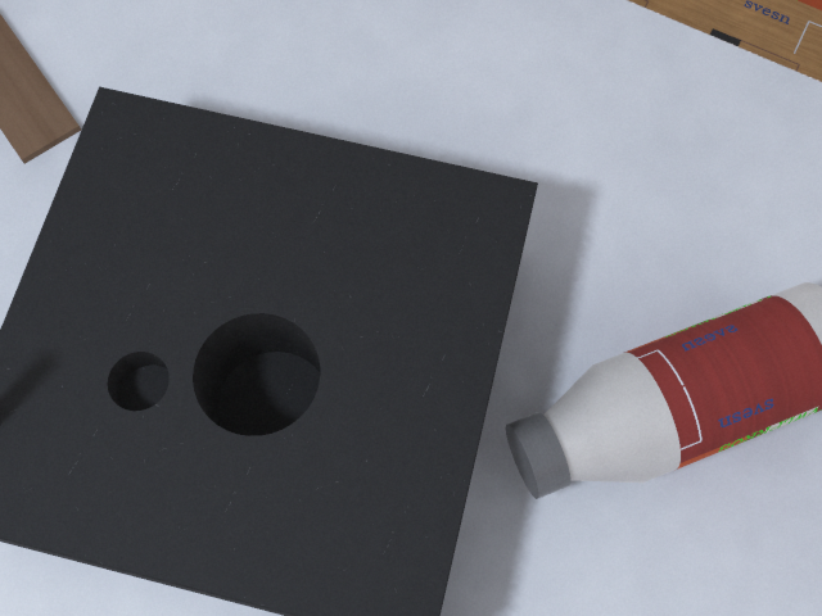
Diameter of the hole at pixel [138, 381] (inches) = 0.8
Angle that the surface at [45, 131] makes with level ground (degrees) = 0
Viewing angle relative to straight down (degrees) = 20
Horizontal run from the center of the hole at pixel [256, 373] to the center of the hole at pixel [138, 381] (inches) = 1.6
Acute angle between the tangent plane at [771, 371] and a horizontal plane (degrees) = 15
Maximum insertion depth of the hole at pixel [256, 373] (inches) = 1.8
